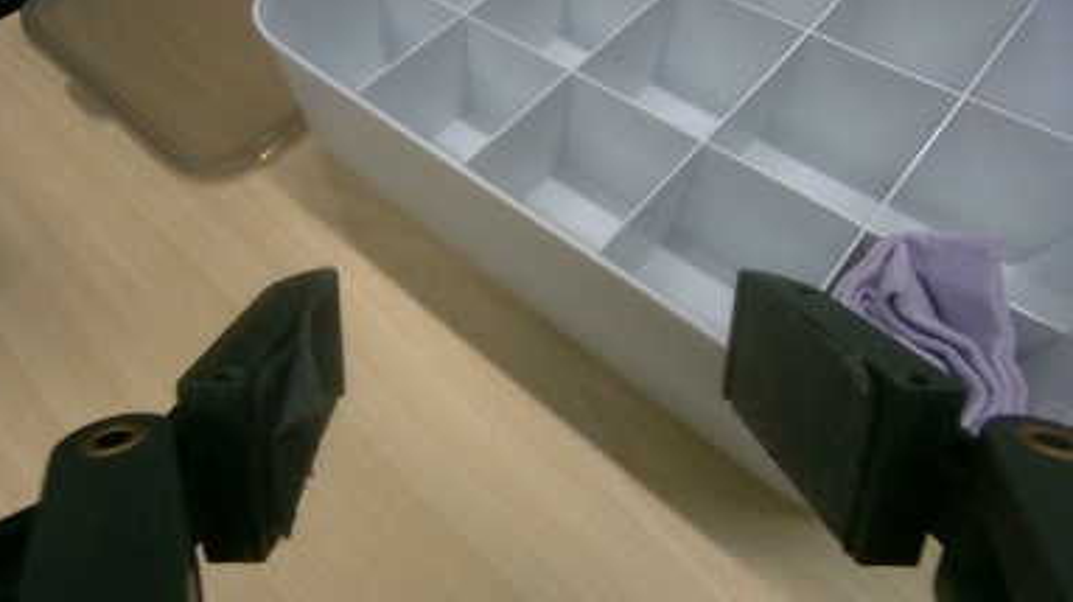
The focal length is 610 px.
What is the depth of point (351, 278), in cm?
27.1
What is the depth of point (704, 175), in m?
0.234
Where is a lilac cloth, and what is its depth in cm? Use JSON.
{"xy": [923, 287], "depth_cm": 18.3}
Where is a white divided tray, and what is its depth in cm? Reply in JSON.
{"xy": [847, 63], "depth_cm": 24.7}
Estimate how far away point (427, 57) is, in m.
0.273
